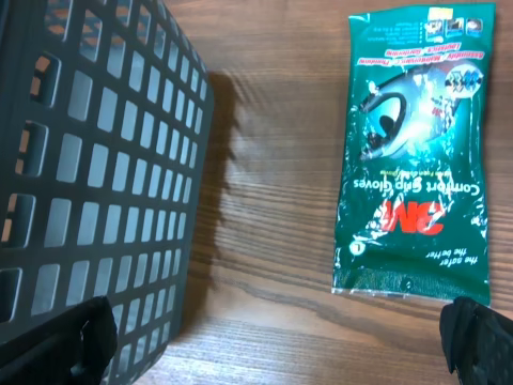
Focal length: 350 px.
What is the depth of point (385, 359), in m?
0.337
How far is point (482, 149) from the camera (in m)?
0.336
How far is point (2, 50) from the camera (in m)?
0.145
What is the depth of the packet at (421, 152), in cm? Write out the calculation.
True span: about 12.6 cm
Opposite edges: (344, 151), (481, 153)
Apparent span = sqrt((481 - 344)^2 + (153 - 151)^2) = 137 px
Distance from the camera = focal length * true span / apparent span = 350 * 12.6 / 137 = 32.2 cm
